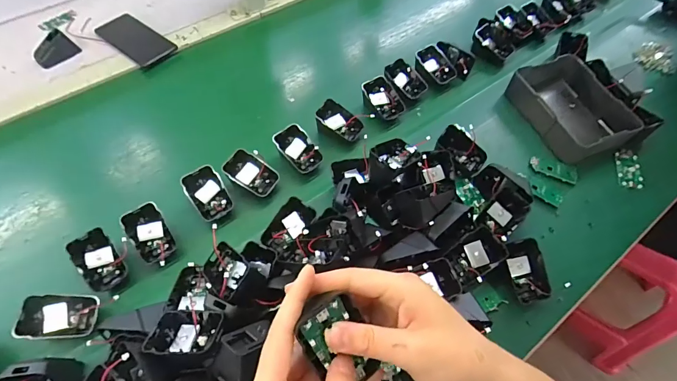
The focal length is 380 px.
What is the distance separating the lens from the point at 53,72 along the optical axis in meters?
0.655

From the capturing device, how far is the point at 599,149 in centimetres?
53.6

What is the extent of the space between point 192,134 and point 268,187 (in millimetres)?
296

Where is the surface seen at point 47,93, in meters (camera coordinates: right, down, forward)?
(-0.483, -0.161, 0.625)

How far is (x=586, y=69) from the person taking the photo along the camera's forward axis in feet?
1.944

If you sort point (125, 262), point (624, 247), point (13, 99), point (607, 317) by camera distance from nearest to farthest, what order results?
point (125, 262) → point (624, 247) → point (13, 99) → point (607, 317)

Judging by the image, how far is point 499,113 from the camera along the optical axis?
58.9 cm

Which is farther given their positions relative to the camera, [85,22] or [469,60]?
[85,22]

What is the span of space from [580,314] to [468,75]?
753mm

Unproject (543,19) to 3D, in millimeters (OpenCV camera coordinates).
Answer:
(383, -320, 705)

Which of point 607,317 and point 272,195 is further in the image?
point 607,317

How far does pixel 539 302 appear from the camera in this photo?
0.428 metres

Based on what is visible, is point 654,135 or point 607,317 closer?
point 654,135

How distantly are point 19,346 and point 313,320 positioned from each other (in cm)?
40.2

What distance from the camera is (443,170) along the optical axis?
0.504 meters

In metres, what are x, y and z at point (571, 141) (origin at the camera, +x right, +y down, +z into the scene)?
(0.322, -0.068, 0.521)

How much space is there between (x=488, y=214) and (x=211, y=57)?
0.562 metres

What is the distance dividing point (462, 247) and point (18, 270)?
53.7 centimetres

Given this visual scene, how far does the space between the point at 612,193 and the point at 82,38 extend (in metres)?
0.917

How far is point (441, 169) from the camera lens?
0.504 meters

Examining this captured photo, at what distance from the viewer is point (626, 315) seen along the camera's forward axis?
1.205 metres

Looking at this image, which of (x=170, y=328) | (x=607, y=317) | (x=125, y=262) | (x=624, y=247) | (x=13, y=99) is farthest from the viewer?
(x=607, y=317)

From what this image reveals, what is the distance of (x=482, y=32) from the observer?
0.660 metres
